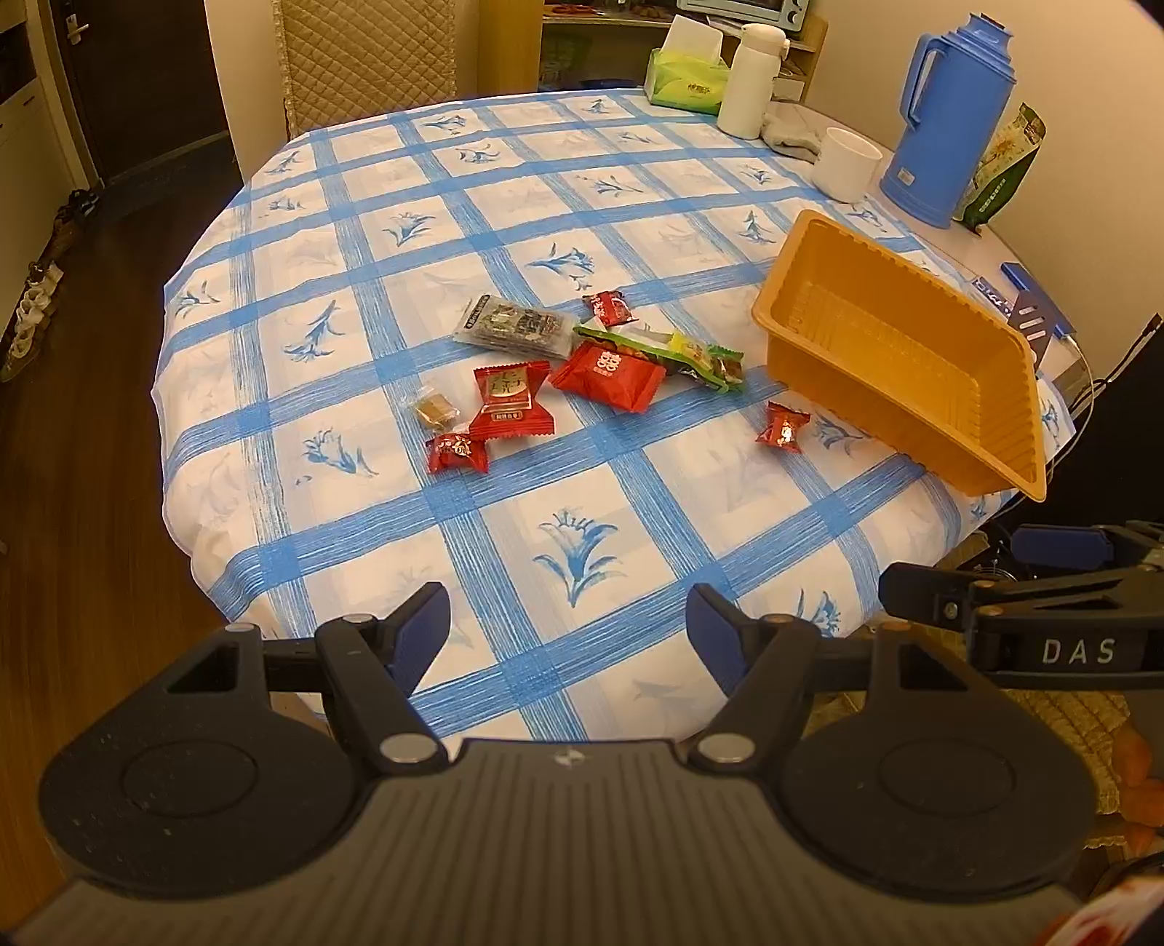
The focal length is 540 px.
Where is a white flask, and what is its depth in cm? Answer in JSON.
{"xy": [765, 44], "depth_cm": 54.3}
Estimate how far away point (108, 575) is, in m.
0.929
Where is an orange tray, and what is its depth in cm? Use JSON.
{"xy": [871, 336], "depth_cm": 44.8}
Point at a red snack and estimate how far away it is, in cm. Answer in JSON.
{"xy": [604, 375], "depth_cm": 35.3}
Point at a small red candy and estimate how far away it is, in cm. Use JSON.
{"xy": [450, 451], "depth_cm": 32.1}
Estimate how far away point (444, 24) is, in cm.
96.0
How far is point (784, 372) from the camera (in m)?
0.386
